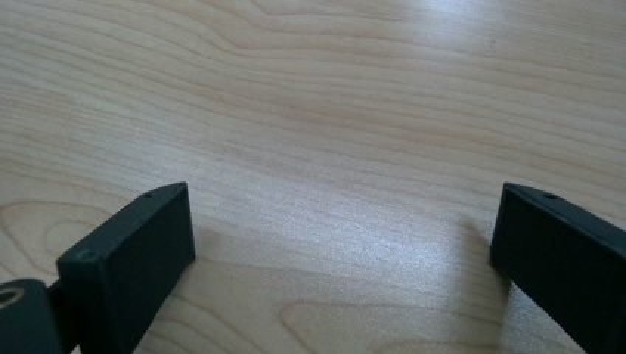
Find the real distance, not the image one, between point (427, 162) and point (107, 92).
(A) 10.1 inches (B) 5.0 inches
B
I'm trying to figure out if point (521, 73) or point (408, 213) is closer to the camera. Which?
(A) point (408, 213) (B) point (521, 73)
A
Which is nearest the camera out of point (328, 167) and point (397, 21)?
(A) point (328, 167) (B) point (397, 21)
A
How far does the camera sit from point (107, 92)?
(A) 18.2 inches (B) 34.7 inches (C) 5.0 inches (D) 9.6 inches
C
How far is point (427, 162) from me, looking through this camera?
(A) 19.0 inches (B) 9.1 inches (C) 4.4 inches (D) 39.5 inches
C
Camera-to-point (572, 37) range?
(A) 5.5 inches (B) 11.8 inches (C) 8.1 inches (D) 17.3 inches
A
